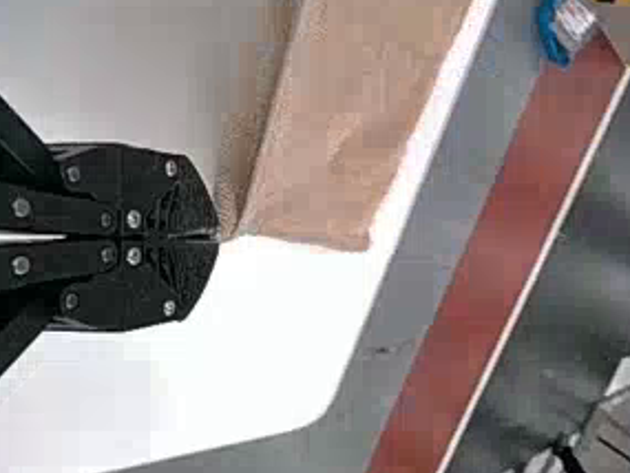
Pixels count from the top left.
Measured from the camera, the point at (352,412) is 2.13 meters away.
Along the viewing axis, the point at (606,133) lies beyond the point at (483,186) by 0.60 meters.
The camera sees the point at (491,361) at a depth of 2.91 meters.
